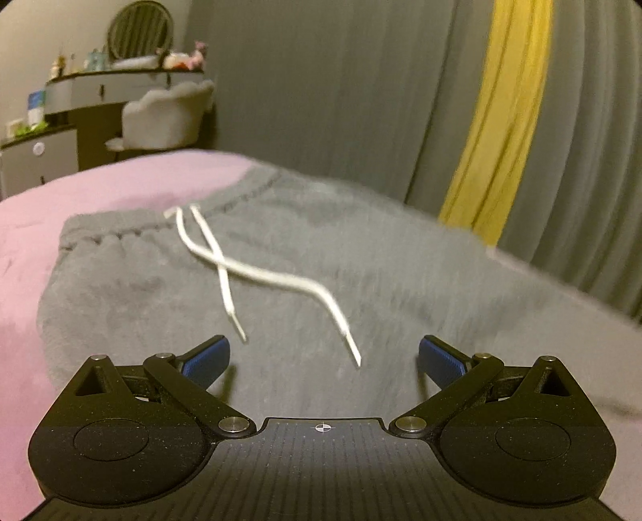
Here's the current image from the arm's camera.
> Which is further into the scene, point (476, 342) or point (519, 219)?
point (519, 219)
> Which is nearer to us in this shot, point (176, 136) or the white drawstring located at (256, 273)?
the white drawstring located at (256, 273)
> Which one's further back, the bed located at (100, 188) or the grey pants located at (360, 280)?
the bed
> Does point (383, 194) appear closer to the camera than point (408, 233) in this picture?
no
